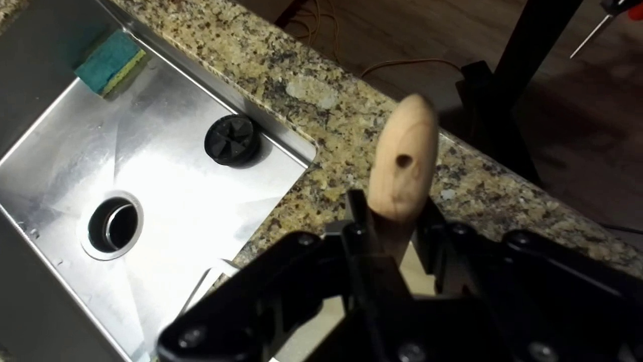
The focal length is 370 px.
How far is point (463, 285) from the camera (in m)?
0.111
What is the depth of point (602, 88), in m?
1.179
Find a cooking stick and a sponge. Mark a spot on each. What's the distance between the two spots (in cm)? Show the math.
Cooking stick: at (403, 135), depth ≈ 14.5 cm
Sponge: at (108, 63), depth ≈ 64.8 cm
Difference in the image plane ≈ 45.2 cm
Depth difference = 64.8 − 14.5 = 50.3 cm
Total distance = √(difference in the image plane² + depth difference²) = √(45.2² + 50.3²) = 67.6 cm
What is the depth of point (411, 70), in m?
1.307
